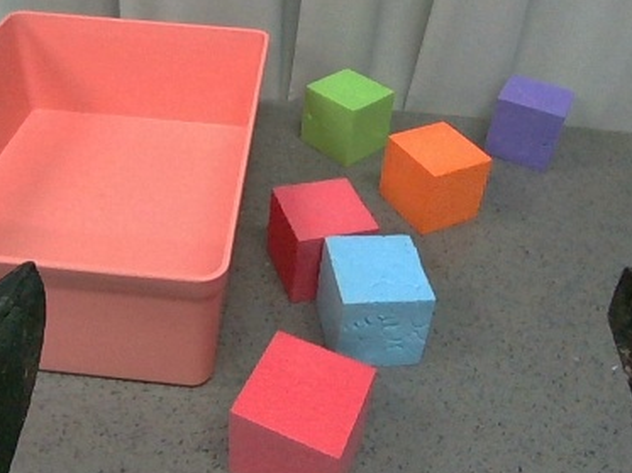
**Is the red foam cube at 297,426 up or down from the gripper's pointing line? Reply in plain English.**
Go down.

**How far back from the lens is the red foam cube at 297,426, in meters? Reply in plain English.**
I'd estimate 0.330 metres.

